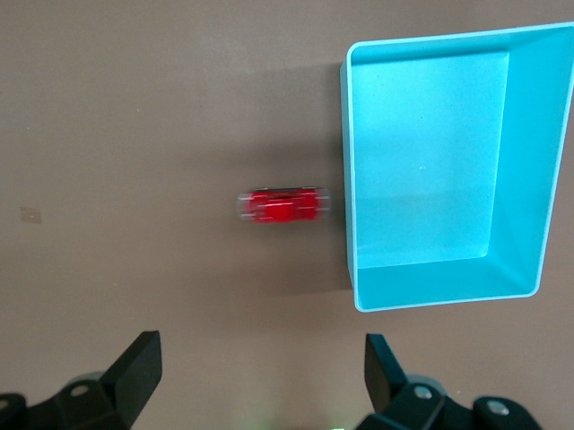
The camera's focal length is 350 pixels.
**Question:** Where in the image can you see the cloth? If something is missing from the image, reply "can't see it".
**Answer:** can't see it

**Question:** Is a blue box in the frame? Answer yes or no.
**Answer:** Yes.

